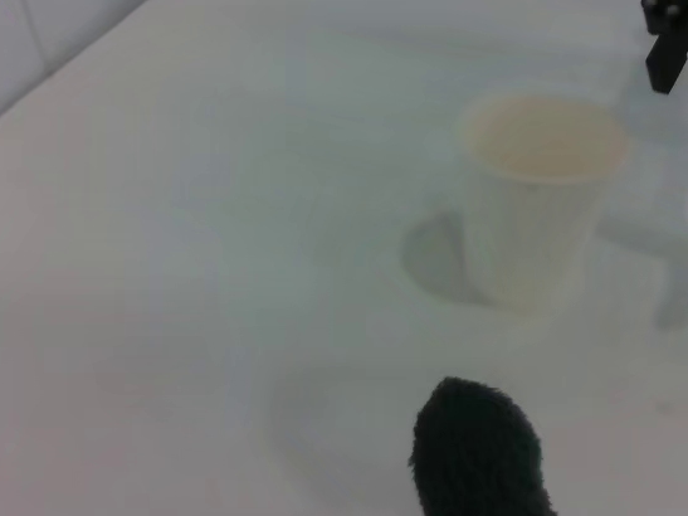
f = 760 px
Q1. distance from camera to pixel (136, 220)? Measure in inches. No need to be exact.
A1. It's 16 inches away.

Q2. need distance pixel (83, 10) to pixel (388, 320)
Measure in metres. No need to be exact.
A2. Just about 0.36 metres.

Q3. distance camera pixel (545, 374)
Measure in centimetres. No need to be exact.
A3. Depth: 32 centimetres.

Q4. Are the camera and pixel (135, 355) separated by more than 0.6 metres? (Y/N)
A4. N

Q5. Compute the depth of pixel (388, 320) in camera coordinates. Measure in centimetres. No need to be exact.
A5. 35 centimetres or so.

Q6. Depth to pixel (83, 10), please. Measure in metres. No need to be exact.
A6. I'd estimate 0.56 metres.

